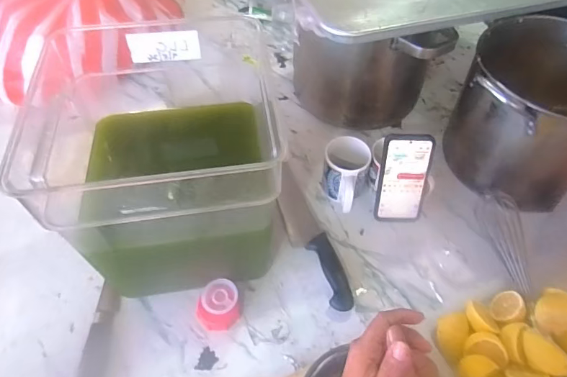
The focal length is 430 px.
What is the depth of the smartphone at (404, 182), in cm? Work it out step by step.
Opposite edges: (411, 134), (396, 221)
Actual size parallel to the image plane ≈ 14.6 cm
Size in the image = √((411 - 396)² + (221 - 134)²) = 88 px
Distance from the camera = focal length × actual size / size in the image = 430 × 14.6 / 88 = 71.3 cm
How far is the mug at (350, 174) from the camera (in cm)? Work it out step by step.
Opposite edges: (354, 136), (341, 212)
Actual size parallel to the image plane ≈ 13.3 cm
Size in the image = √((354 - 341)² + (212 - 136)²) = 77 px
Distance from the camera = focal length × actual size / size in the image = 430 × 13.3 / 77 = 74.3 cm
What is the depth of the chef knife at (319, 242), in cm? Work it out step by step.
Opposite edges: (281, 172), (354, 307)
Actual size parallel to the image plane ≈ 25.7 cm
Size in the image = √((354 - 281)² + (307 - 172)²) = 153 px
Distance from the camera = focal length × actual size / size in the image = 430 × 25.7 / 153 = 72.2 cm
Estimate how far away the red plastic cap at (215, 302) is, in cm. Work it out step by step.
Opposite edges: (218, 279), (218, 332)
Actual size parallel to the image plane ≈ 7.8 cm
Size in the image = 332 - 279 = 53 px
Distance from the camera = focal length × actual size / size in the image = 430 × 7.8 / 53 = 63.3 cm
